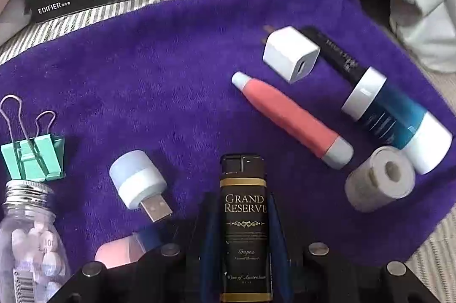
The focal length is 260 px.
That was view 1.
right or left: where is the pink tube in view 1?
right
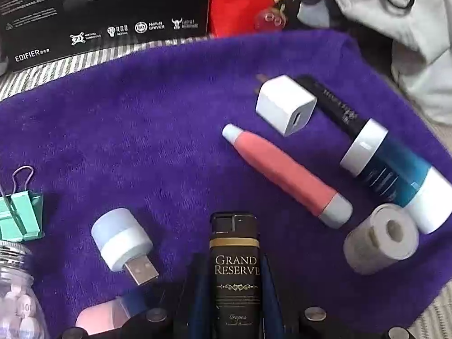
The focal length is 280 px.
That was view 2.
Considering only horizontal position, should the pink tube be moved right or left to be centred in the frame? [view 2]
left
